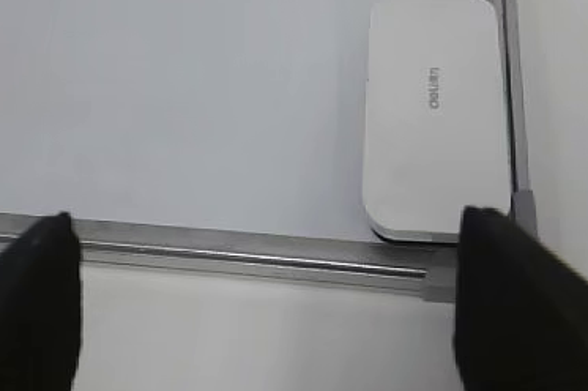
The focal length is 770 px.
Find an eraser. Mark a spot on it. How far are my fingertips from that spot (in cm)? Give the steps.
Where the fingertips would meet: pixel (264, 263), depth ≈ 12.1 cm
Eraser: pixel (434, 119), depth ≈ 34.7 cm
Ahead = object depth − fingertip depth = 34.7 − 12.1 = 22.6 cm
Right of the fingertips ≈ 7.4 cm
Down from the fingertips ≈ -1.7 cm
Straight-line distance = √(ahead² + right² + down²) = √(22.6² + 7.4² + (-1.7)²) = 23.8 cm
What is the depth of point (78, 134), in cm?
40.5
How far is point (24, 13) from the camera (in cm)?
45.7
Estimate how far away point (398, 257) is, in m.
0.344
